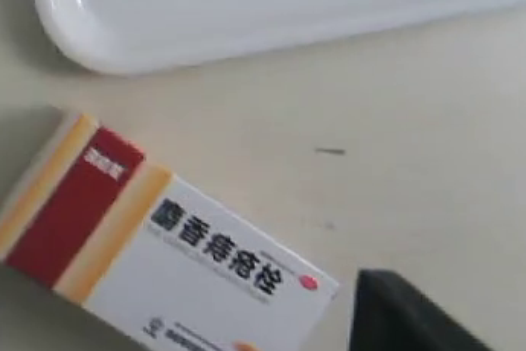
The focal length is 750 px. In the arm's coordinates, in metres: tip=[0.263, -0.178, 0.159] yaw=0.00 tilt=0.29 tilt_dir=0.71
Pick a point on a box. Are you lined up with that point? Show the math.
Box: at (101, 223)
Going straight down, the gripper lands at: (87, 146)
Error right in the image: about 0.004 m
Error up in the image: about -0.028 m
Image right, in the arm's axes = (cos(yaw), sin(yaw)) = (cos(0.00), sin(0.00)) = (1.000, 0.000)
Image up, in the arm's axes = (-sin(yaw), cos(yaw)) = (0.000, 1.000)
Move = error right * image right + error up * image up = 0.004 * (1.000, 0.000) + (-0.028) * (0.000, 1.000) = (0.004, -0.028) m
Goal = tip + move = (0.263, -0.178) + (0.004, -0.028) = (0.267, -0.206) m
Length of the move = sqrt(0.004^2 + (-0.028)^2) = 0.028 m
Lined up (within 0.02 m)? 0.028 >= 0.02, so no
